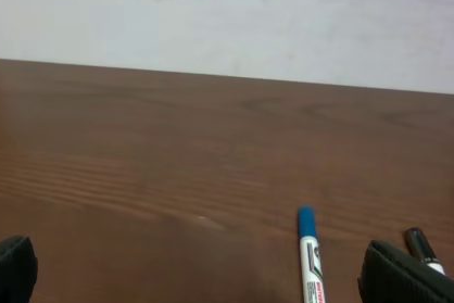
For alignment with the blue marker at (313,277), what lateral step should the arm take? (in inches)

3.5 inches to the right.

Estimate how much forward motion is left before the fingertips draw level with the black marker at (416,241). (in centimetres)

About 15.7 centimetres.

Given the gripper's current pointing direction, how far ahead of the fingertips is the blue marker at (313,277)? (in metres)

About 0.117 metres.

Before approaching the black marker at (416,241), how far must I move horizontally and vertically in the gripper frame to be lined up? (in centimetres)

18.9 centimetres to the right and 14.3 centimetres down.

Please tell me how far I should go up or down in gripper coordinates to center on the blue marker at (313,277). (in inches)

5.5 inches down.

